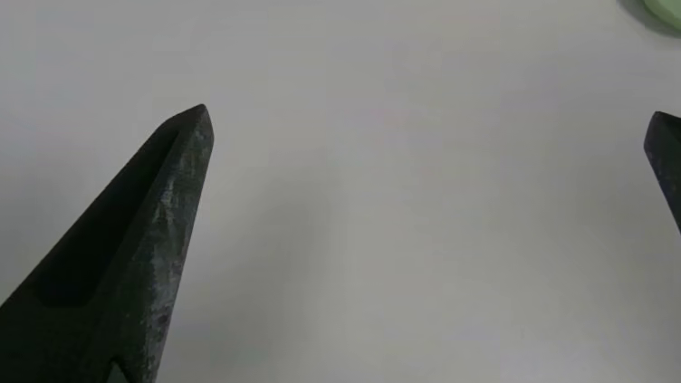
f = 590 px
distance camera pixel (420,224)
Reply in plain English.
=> Close to 0.258 m.
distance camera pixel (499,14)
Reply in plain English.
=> Close to 0.284 m.
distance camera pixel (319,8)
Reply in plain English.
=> Close to 0.285 m.
